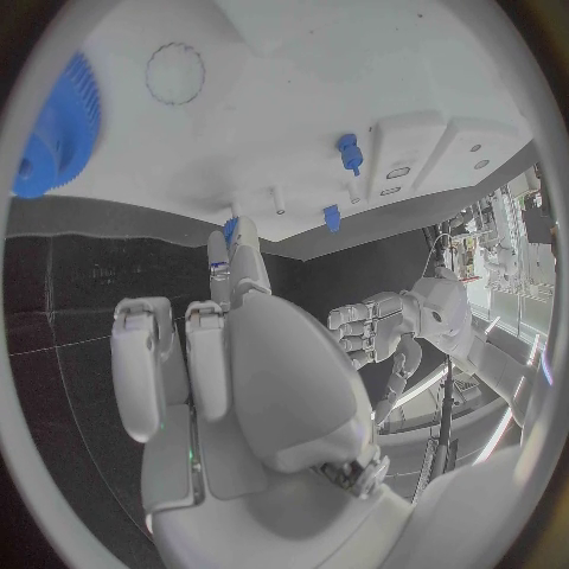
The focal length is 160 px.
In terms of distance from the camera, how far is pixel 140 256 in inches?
17.10

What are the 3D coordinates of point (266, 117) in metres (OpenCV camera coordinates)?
(-0.007, -0.067, 0.064)

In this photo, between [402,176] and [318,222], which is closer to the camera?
[402,176]

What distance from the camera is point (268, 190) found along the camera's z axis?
0.131m

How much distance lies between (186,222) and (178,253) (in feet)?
1.710

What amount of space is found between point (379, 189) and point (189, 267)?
2.151 feet

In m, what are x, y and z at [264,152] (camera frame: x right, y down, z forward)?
(-0.009, -0.067, 0.088)

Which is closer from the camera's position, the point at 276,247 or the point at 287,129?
the point at 287,129

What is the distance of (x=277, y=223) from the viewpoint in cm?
21.2

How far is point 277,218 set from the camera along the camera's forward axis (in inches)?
7.71

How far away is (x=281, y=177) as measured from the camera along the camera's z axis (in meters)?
0.117

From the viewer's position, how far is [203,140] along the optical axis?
2.58 inches

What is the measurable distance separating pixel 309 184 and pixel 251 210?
63 mm

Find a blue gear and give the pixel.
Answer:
(53, 142)

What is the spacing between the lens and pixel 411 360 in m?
0.172

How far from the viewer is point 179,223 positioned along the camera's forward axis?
13.6 cm

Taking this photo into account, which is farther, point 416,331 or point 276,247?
point 276,247

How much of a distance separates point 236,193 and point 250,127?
0.199 ft
